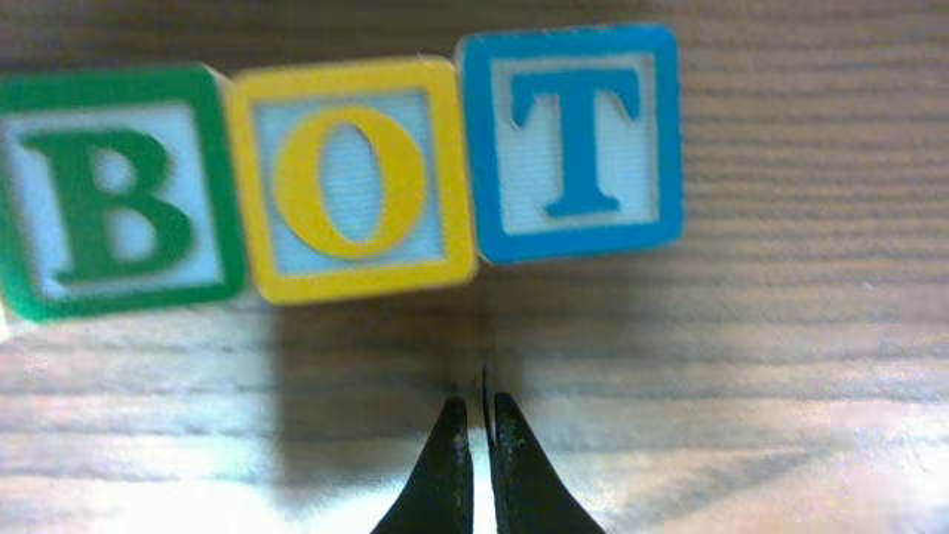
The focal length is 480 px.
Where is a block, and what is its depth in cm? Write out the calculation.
Position in the image: (571, 89)
Opposite edges: (469, 151), (678, 132)
Apparent size = √((678 − 469)² + (151 − 132)²) = 210 px
True size ≈ 2.9 cm
Distance = focal length × true size ÷ apparent size = 480 × 2.9 ÷ 210 = 6.6 cm
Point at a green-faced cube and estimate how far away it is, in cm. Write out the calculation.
Position in the image: (120, 227)
Opposite edges: (103, 71), (126, 310)
Apparent size = √((126 − 103)² + (310 − 71)²) = 240 px
True size ≈ 3.0 cm
Distance = focal length × true size ÷ apparent size = 480 × 3.0 ÷ 240 = 6.0 cm
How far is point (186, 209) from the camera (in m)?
0.060
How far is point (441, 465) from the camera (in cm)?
6.9
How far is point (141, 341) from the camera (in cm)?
9.2
